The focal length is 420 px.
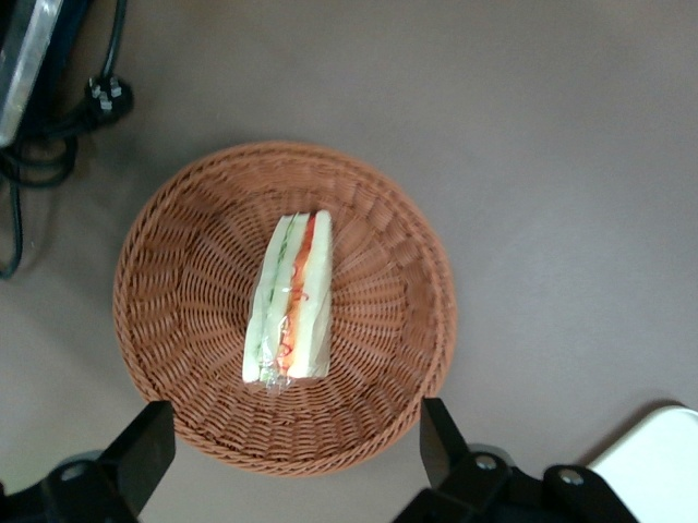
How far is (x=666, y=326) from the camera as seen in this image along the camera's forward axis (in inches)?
15.80

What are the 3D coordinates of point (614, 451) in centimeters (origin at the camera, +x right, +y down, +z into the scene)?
(26.2, 18.5, 42.0)

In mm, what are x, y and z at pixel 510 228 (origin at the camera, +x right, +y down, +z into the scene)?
(148, -36, 393)

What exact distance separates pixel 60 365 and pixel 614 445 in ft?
1.88

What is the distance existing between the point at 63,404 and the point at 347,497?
1.035 ft

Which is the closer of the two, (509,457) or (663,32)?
(663,32)

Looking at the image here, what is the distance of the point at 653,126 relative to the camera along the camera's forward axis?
14.67 inches

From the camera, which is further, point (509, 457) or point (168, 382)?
point (509, 457)

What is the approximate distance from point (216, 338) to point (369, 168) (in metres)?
0.22

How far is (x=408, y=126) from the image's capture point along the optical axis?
1.250 ft

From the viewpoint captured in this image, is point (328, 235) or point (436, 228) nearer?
point (328, 235)

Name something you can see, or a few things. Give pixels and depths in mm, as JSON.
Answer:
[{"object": "round brown basket", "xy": [187, 263], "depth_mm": 399}, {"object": "sandwich", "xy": [291, 298], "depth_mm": 312}]

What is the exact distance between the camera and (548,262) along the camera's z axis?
0.40m

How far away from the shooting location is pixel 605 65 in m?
0.37

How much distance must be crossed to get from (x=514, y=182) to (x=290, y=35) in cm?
24.0

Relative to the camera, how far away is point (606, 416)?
419mm

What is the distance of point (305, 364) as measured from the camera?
29.0 centimetres

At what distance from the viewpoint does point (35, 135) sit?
37.5cm
